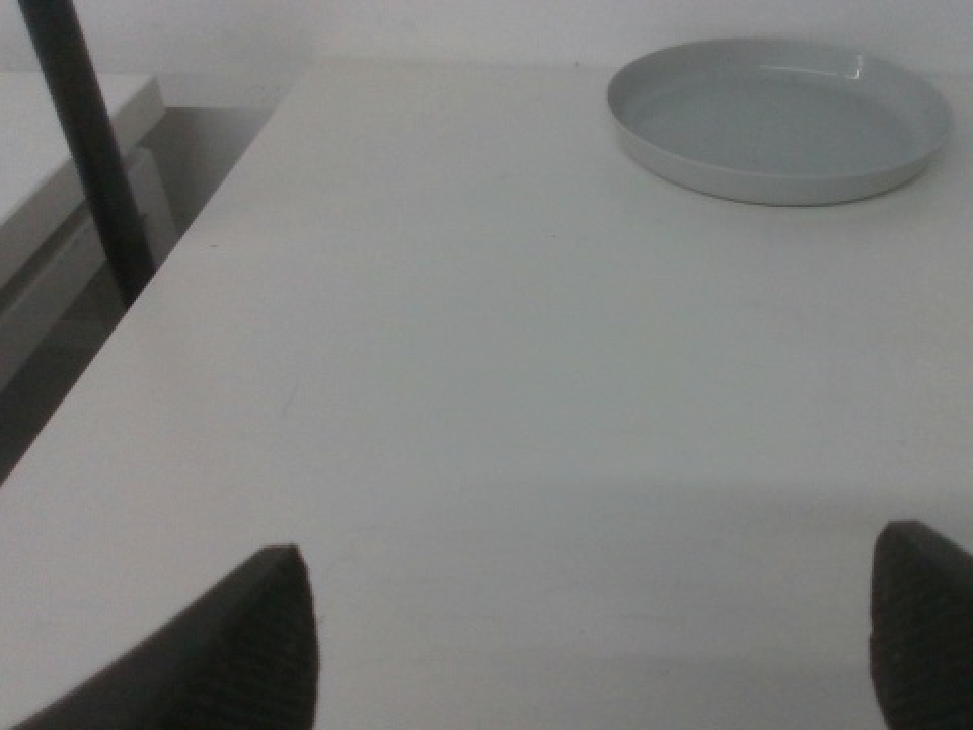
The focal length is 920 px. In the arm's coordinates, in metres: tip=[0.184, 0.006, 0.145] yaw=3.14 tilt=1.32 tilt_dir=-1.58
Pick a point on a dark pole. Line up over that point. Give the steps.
Dark pole: at (80, 122)
Where the gripper would land: below the image
Error right in the image ≈ -0.198 m
Error up in the image ≈ 0.285 m
Image right, in the arm's axes = (cos(yaw), sin(yaw)) = (cos(3.14), sin(3.14)) = (-1.000, 0.002)
Image up, in the arm's axes = (-sin(yaw), cos(yaw)) = (-0.002, -1.000)
Move = error right × image right + error up × image up = -0.198 × (-1.000, 0.002) + 0.285 × (-0.002, -1.000) = (0.197, -0.285) m
Goal = tip + move = (0.184, 0.006) + (0.197, -0.285) = (0.381, -0.279) m
Distance to move = √(0.197² + (-0.285)²) = 0.346 m
Lined up to begin with (within 0.02 m)? 0.346 ≥ 0.02, so no
